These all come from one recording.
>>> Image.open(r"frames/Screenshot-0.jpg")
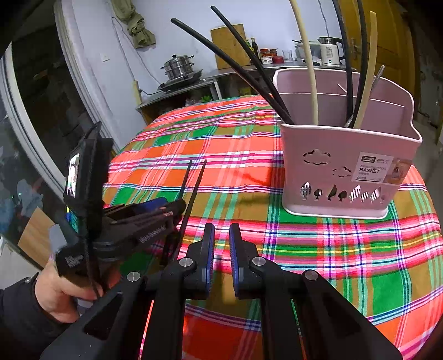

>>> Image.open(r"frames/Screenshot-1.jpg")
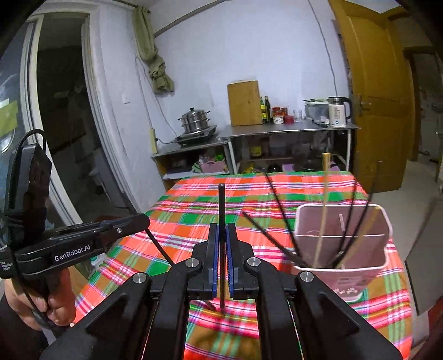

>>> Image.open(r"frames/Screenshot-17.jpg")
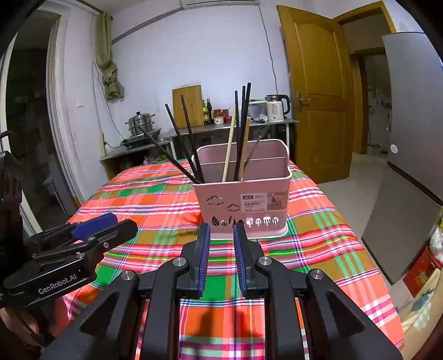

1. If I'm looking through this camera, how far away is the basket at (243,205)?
about 24.8 cm
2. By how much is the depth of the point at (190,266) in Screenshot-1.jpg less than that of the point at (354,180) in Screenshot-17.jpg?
156.5 cm
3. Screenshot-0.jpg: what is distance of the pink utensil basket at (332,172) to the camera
about 12.6 cm
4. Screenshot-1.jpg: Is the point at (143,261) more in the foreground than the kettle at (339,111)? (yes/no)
yes
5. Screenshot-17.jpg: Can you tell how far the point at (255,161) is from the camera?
about 26.0 cm
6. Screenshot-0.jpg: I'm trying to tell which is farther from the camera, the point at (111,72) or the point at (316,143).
the point at (111,72)
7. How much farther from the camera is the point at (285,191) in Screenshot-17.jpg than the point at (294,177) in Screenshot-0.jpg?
7.7 cm
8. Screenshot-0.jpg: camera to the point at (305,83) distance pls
about 15.1 cm
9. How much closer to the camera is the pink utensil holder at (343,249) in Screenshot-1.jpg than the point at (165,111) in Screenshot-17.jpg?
145.0 cm
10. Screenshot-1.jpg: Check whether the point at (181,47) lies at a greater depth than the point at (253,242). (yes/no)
yes
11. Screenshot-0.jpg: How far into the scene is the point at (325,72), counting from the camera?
about 13.1 cm
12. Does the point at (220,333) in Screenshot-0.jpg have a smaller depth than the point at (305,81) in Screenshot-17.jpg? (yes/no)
yes
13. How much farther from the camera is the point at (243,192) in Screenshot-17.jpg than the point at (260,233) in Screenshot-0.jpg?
5.9 cm
